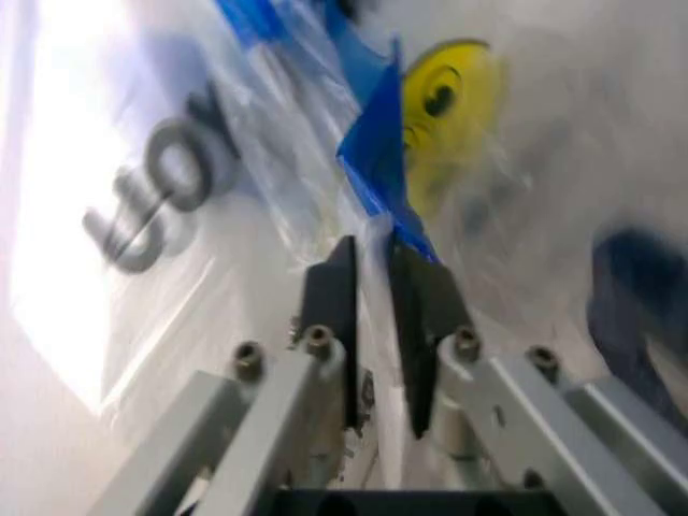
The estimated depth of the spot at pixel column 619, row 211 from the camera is 237 mm.
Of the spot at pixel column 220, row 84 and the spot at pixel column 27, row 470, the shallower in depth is the spot at pixel column 220, row 84.
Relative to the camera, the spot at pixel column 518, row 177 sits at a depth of 230 mm.
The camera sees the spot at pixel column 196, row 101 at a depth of 168 mm.
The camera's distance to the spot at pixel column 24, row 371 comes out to 196 mm.
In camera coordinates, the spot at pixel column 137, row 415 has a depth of 220 mm.
